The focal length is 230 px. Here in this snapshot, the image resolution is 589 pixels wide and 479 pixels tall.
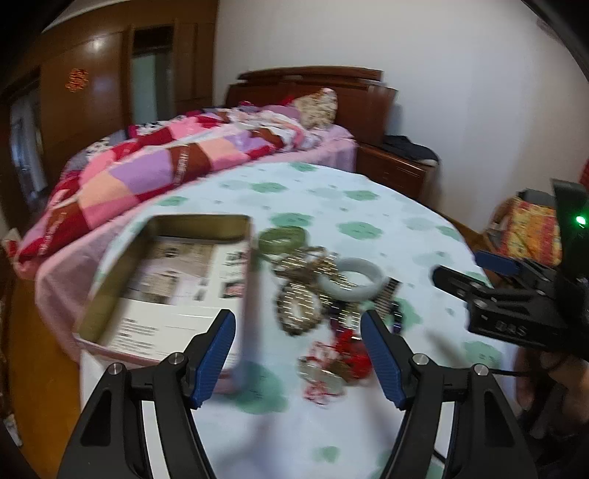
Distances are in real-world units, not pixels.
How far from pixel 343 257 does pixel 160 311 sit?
0.748 feet

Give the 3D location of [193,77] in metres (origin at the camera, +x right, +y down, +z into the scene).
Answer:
(-1.473, -2.506, 2.221)

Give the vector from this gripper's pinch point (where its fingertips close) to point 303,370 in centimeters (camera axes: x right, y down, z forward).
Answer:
(0.6, 6.3, 4.2)

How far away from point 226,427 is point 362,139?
172.4cm

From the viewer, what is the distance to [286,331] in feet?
0.664

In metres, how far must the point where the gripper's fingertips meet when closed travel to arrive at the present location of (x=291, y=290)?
0.101

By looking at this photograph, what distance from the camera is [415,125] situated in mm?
1341

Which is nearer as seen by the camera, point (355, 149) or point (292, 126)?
point (292, 126)

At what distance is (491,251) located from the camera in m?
0.662

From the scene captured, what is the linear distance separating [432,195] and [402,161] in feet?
1.624

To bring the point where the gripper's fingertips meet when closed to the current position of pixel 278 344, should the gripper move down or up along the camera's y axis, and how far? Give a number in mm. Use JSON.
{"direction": "down", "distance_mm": 47}

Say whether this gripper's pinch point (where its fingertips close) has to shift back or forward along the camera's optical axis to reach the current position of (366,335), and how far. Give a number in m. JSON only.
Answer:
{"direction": "back", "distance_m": 0.028}

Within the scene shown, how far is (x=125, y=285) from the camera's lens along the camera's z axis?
0.675 feet

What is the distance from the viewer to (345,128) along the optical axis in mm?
1497

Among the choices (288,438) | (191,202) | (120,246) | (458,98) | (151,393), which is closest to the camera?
(151,393)

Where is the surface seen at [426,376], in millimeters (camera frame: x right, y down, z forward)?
(45, 42, 61)

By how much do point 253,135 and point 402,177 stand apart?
943 millimetres

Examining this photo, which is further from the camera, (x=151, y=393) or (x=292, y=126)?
(x=292, y=126)

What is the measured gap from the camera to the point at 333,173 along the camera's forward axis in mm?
497

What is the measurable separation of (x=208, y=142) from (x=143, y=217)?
0.743 meters

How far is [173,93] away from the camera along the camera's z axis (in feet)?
7.036

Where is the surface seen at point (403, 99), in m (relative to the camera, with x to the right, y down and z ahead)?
(0.809, -1.170, 1.282)

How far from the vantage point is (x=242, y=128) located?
111.3cm

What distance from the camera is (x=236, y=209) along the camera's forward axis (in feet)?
1.202

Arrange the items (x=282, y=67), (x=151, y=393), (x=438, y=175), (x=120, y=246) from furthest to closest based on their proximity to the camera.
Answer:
(x=282, y=67), (x=438, y=175), (x=120, y=246), (x=151, y=393)

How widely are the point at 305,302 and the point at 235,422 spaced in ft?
0.438
